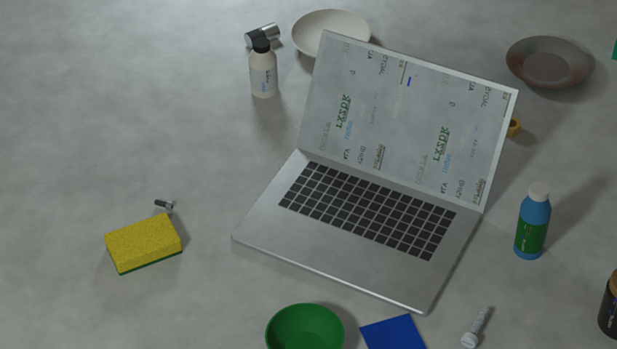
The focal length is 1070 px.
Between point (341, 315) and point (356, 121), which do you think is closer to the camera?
point (341, 315)

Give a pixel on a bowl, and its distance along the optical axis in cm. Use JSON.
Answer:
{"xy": [329, 19], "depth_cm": 204.4}

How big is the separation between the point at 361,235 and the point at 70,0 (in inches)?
33.59

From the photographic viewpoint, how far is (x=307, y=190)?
1.735 meters

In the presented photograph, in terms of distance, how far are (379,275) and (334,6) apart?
2.270ft

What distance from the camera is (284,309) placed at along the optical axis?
1.537m

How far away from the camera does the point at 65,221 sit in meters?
1.717

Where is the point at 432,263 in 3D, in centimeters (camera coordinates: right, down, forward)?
(18.9, 13.6, 162.3)

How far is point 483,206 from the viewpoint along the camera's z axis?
5.542 feet

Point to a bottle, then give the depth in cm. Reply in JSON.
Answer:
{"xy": [263, 69], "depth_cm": 186.5}

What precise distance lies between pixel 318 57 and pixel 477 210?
0.361m

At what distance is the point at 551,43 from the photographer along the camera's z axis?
6.507 ft

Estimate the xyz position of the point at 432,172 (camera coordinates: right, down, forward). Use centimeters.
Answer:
(19.9, -0.3, 171.3)

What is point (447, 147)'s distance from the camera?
169.4 centimetres

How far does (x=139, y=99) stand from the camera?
1.919 meters

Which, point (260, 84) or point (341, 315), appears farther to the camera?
point (260, 84)

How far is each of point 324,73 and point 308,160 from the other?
14.7cm

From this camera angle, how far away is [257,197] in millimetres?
1744
